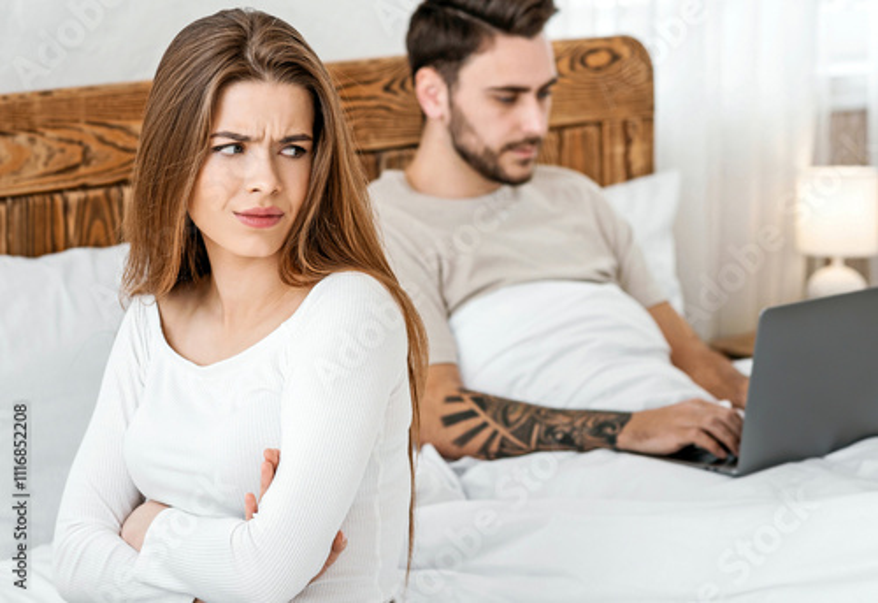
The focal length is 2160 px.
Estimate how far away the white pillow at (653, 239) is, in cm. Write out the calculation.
Edge pixels: (643, 176), (683, 315)
Actual size ≈ 28.5 cm
Apparent size = √((683 − 643)² + (315 − 176)²) = 145 px
Distance = focal length × actual size / apparent size = 2160 × 28.5 / 145 = 424.6 cm
